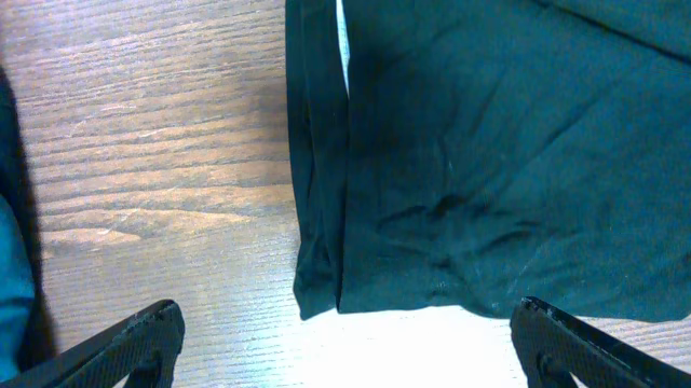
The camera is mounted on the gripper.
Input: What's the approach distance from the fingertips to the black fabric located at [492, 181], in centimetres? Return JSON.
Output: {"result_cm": 13.3}
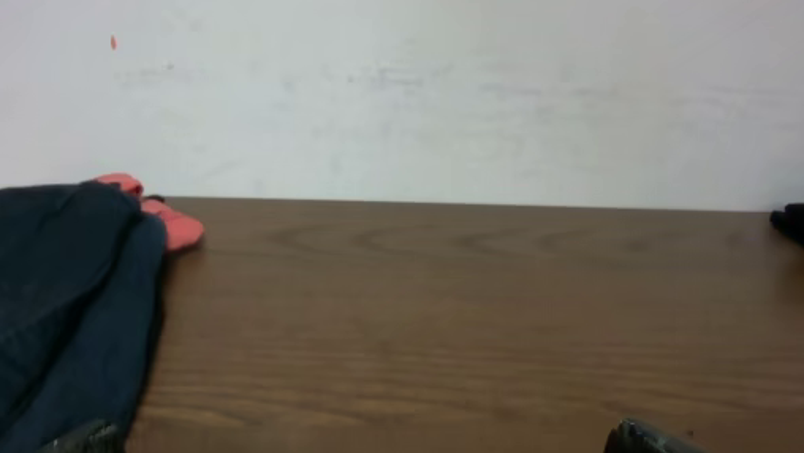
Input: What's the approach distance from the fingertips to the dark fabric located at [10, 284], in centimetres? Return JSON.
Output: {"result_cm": 23.4}
